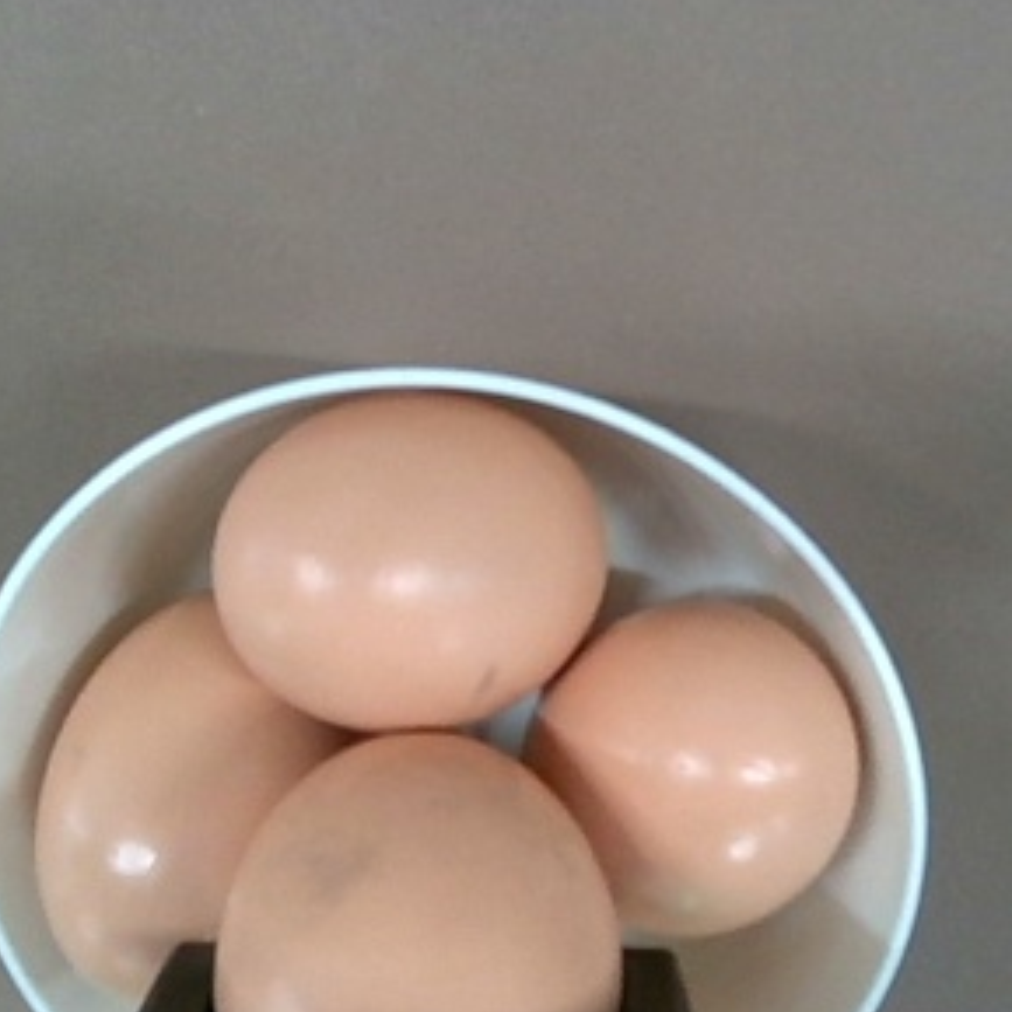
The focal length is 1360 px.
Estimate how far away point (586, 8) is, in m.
0.18
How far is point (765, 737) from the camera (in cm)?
15.8
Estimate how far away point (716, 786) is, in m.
0.16
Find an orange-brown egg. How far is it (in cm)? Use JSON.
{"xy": [421, 936], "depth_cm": 13.7}
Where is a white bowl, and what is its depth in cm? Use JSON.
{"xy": [786, 989], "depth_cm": 17.8}
